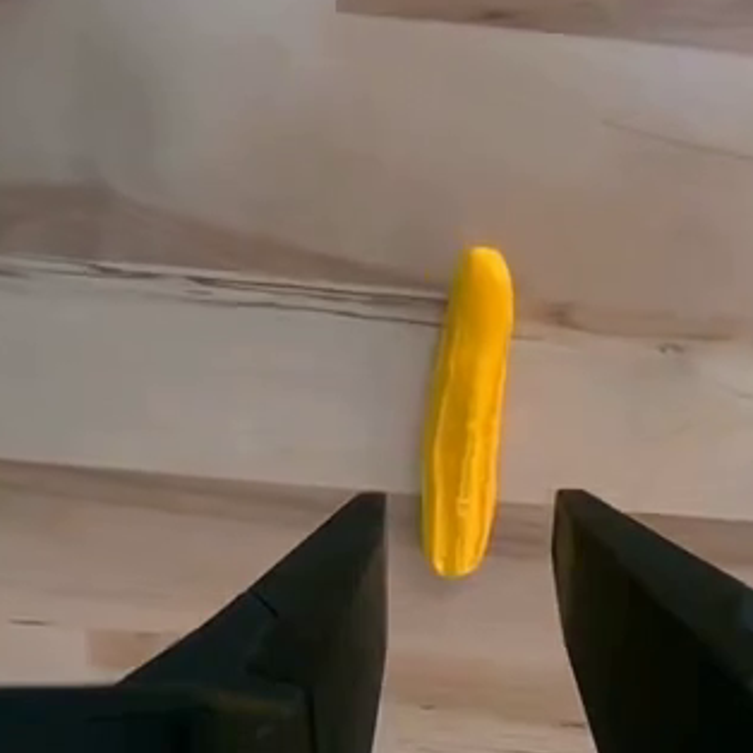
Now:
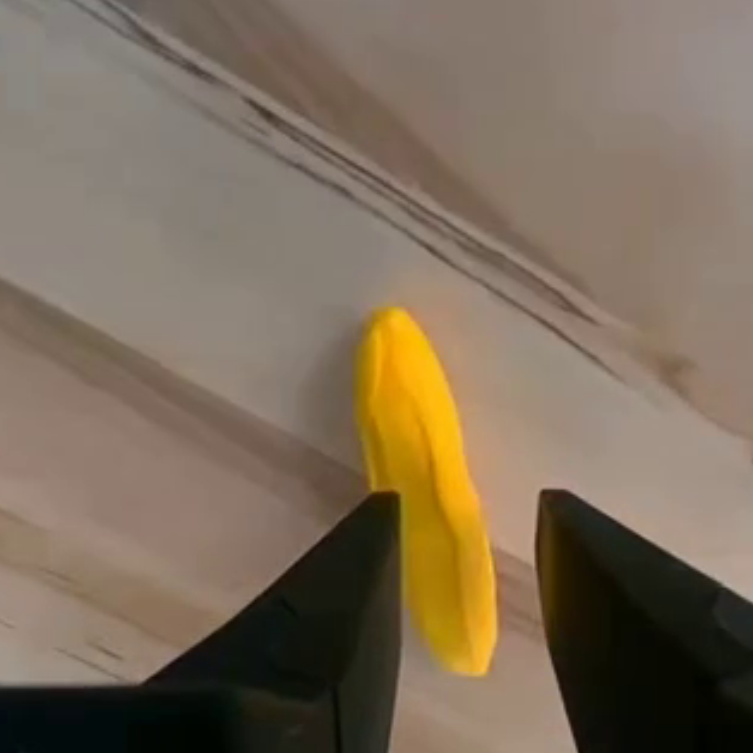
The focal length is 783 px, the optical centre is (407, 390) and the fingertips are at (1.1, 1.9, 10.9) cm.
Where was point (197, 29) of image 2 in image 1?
[137, 251]
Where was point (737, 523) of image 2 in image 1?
[678, 403]
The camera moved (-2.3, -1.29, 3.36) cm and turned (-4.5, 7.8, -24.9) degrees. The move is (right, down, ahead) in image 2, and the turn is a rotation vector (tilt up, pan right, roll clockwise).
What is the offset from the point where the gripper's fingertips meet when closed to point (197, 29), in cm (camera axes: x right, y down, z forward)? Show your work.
Match in image 1: (137, 251)
Lens distortion: small
Without the rotation = (137, 251) rotated by (4.5, -7.8, 24.9) degrees = (113, 46)
Shift in x = 113 − 197 = -84 px
Pixels from centre = 113 − 407 = -294 px
Depth = (focal length × move right − pixels from centre × move ahead) / shift = (783 × (-2.3) − (-294) × 3.36) / (-84) = (-1800.9 − (-987.84)) / (-84) = -813.06 / (-84) = 9.7 cm
Right of the camera = (x − centre x) × depth / focal length = (197 − 407) × 9.7 / 783 = -2.6 cm
Down from the camera = (y − centre y) × depth / focal length = (29 − 390) × 9.7 / 783 = -4.5 cm
Offset = (right, down, depth) − fingertips = (-2.6, -4.5, 9.7) − (1.1, 1.9, 10.9) = (-3.7, -6.4, -1.2) cm
Would closing now pinch that exact spot? no
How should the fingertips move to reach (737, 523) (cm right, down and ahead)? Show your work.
Match in image 1: (678, 403)
Lens distortion: small
Without the rotation = (678, 403) rotated by (4.5, -7.8, 24.9) degrees = (549, 430)
Shift in x = 549 − 737 = -188 px
Pixels from centre = 549 − 407 = 142 px
Depth = (focal length × move right − pixels from centre × move ahead) / shift = (783 × (-2.3) − 142 × 3.36) / (-188) = (-1800.9 − 477.12) / (-188) = -2278.02 / (-188) = 12.1 cm
Right of the camera = (x − centre x) × depth / focal length = (737 − 407) × 12.1 / 783 = 5.1 cm
Down from the camera = (y − centre y) × depth / focal length = (523 − 390) × 12.1 / 783 = 2.1 cm
Offset = (right, down, depth) − fingertips = (5.1, 2.1, 12.1) − (1.1, 1.9, 10.9) = (4.0, 0.2, 1.2) cm
Would closing now pinch that exact spot? maybe
